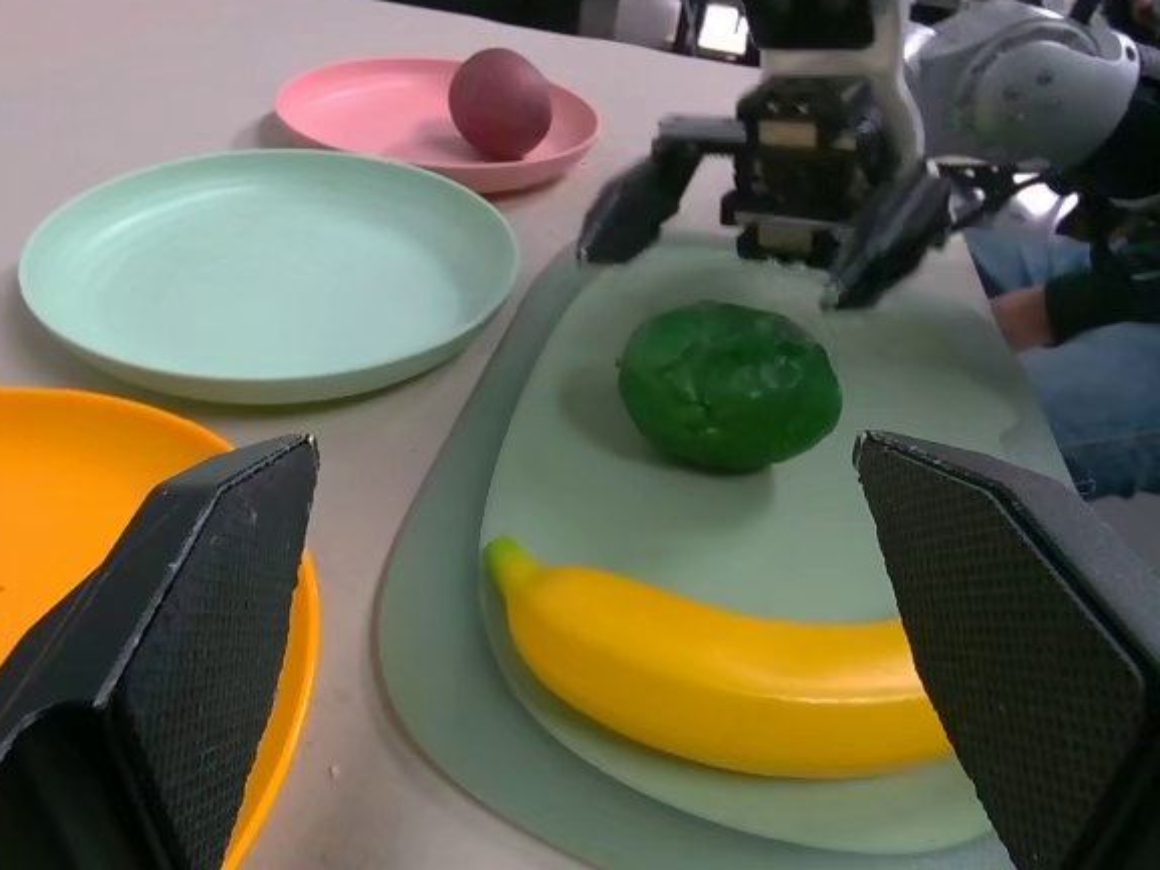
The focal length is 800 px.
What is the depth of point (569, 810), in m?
0.169
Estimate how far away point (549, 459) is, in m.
0.257
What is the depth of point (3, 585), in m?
0.200
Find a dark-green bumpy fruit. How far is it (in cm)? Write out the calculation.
Location: (728, 384)
Opposite edges: (633, 423), (821, 347)
Span in pixels = sqrt((821 - 633)**2 + (423 - 347)**2) = 203 px
Real span ~ 6.3 cm
Depth = focal length * real span / span in pixels = 800 * 6.3 / 203 = 24.8 cm
